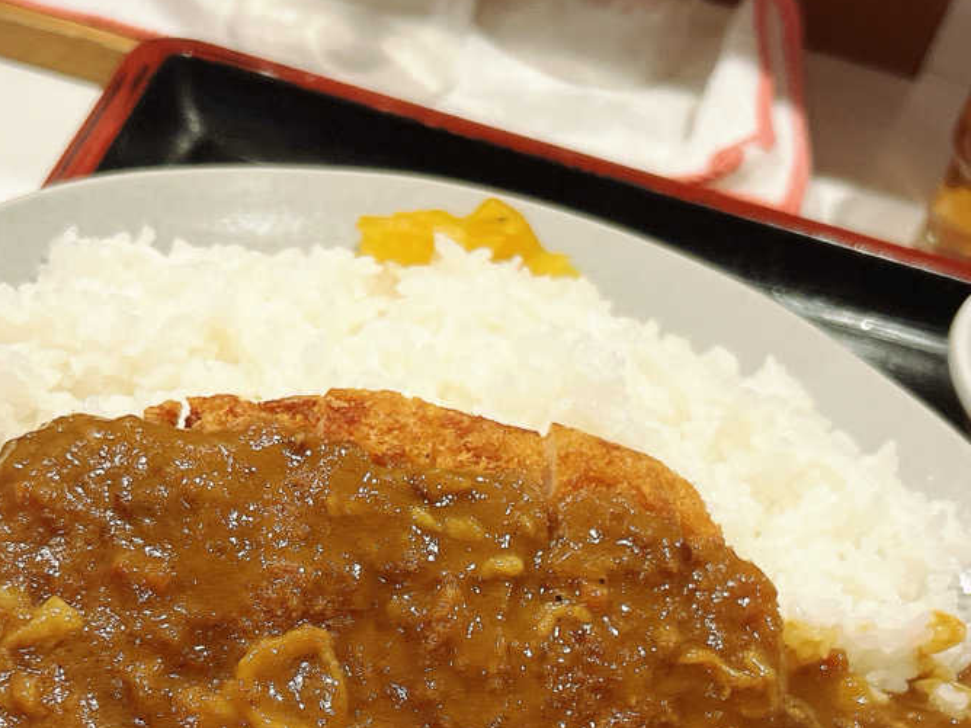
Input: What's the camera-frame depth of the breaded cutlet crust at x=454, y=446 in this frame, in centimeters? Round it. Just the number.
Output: 41
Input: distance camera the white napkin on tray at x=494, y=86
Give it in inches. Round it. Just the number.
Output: 24
